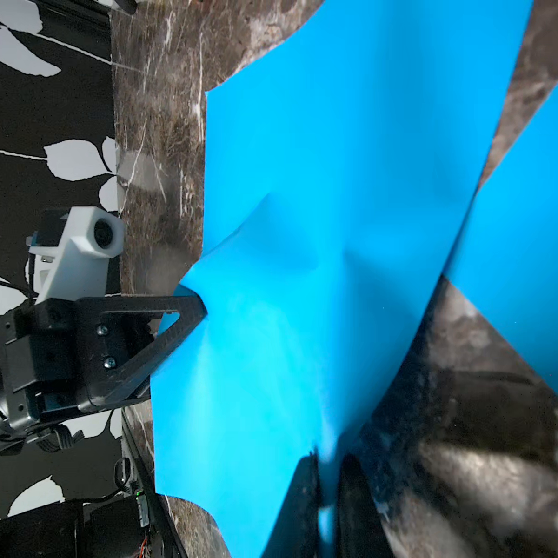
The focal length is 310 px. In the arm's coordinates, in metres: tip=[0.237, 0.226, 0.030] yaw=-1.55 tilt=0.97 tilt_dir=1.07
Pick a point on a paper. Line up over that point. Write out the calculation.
Paper: pixel (318, 194)
Going straight down, the gripper lands at: (376, 440)
Offset right in the image ~ -0.019 m
Offset up in the image ~ 0.081 m
Image right, in the arm's axes = (cos(yaw), sin(yaw)) = (cos(-1.55), sin(-1.55)) = (0.021, -1.000)
Image up, in the arm's axes = (-sin(yaw), cos(yaw)) = (1.000, 0.021)
Move = offset right * image right + offset up * image up = -0.019 * (0.021, -1.000) + 0.081 * (1.000, 0.021) = (0.081, 0.021) m
Goal = tip + move = (0.237, 0.226) + (0.081, 0.021) = (0.318, 0.247) m
Distance to move = sqrt(0.081**2 + 0.021**2) = 0.084 m
Lined up before the move (within 0.02 m)? 0.084 >= 0.02, so no
